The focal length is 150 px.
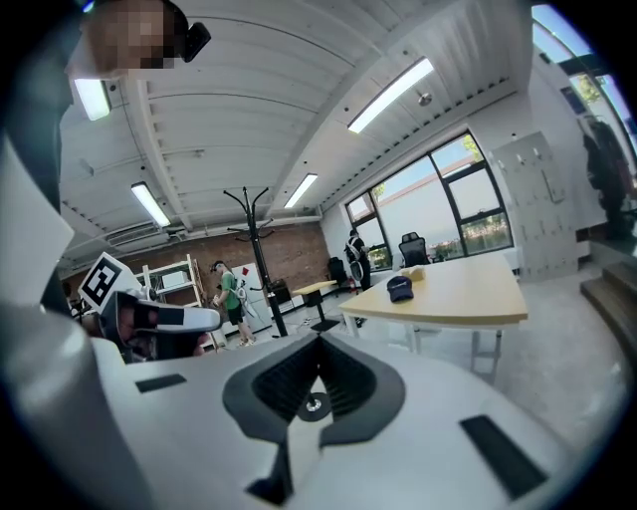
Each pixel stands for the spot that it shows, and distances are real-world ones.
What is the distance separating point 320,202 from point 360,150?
7.339ft

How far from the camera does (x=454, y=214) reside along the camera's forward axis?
221.6cm

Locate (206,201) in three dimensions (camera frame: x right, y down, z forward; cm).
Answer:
(-224.9, -114.1, 242.1)

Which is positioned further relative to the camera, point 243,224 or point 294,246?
point 294,246

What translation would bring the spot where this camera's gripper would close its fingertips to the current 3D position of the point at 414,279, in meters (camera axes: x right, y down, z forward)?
(0.693, 0.091, 0.892)

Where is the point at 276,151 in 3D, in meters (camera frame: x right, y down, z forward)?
(-0.677, -1.625, 1.927)

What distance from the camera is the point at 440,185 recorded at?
2.291 m

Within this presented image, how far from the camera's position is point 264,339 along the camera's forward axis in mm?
2529

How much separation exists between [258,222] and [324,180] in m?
1.935

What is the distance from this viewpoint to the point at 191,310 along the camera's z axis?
14.4 cm

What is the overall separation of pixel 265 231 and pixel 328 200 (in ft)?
6.818

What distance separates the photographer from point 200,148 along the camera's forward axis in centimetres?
131.3

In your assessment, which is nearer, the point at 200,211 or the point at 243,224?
the point at 200,211

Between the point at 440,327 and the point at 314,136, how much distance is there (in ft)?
7.393

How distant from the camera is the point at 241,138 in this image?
1.465 meters

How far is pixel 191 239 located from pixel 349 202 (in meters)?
4.301

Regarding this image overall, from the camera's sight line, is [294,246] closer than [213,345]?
No

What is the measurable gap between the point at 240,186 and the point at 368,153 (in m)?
2.573

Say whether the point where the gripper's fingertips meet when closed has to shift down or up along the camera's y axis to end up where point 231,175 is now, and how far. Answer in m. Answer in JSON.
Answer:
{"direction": "up", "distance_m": 1.432}

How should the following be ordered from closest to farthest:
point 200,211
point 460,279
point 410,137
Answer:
1. point 460,279
2. point 410,137
3. point 200,211

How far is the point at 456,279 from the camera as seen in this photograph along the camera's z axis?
71.2 cm

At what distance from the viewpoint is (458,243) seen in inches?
89.22

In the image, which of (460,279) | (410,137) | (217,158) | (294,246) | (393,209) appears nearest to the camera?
(460,279)

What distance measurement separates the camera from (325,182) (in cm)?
334.1

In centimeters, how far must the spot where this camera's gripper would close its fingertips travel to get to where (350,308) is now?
88.1

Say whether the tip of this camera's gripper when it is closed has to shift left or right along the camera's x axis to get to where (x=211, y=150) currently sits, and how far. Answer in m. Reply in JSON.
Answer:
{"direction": "left", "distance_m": 1.407}

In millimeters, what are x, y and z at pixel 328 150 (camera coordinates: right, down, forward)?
(132, -1863, 2239)
